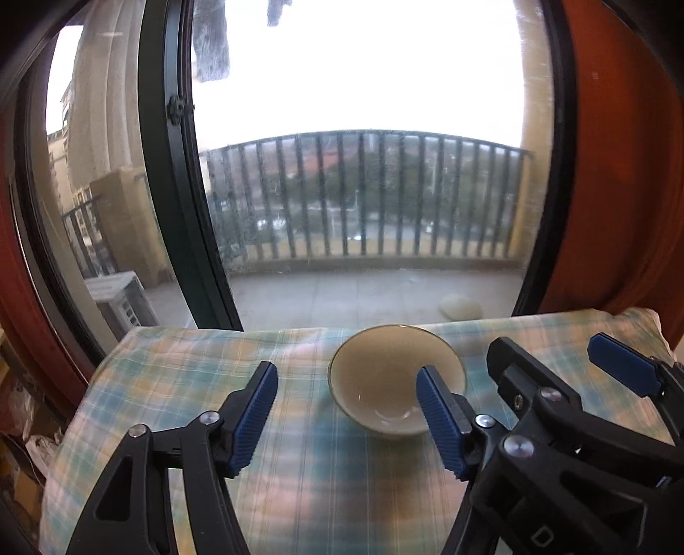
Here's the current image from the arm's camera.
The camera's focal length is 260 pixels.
(1) depth check: the table at (170, 384) beyond the spot at (268, 433)?
Solution: yep
(2) Depth reading at the bowl at (396, 379)? In inches, please.
Solution: 10.2 in
(3) depth of the spot at (380, 78)
In inches, please.
Solution: 11.8 in
(4) Can you tell if the spot at (407, 140) is more than 7 in away from the camera?
Solution: yep
